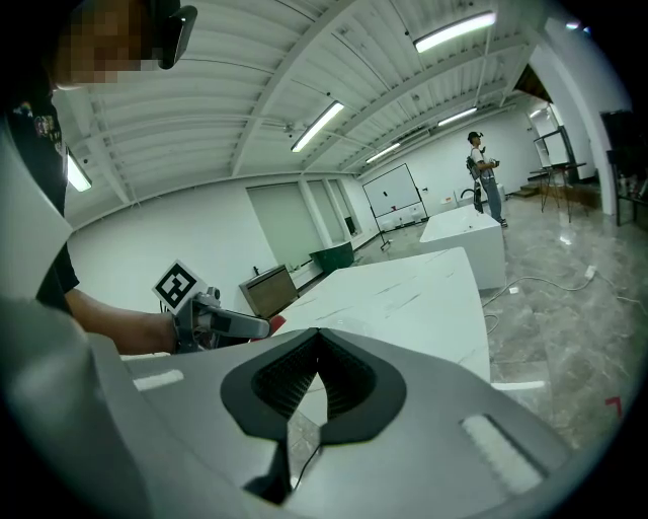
Q: How far into the scene is pixel column 276, row 286, counting from the camera (m)? Round it.
A: 2.6
Q: Which one is more in the foreground, pixel column 267, row 253 or pixel column 449, row 172?
A: pixel column 267, row 253
Q: distance from camera to pixel column 243, row 307 (m)? Round it.
A: 2.6
Q: Pixel column 259, row 323 is how far from the camera (m)? Round it.
A: 0.2
Q: Taking 2m as the threshold, is pixel column 295, row 136 beyond it from the camera?
A: Yep
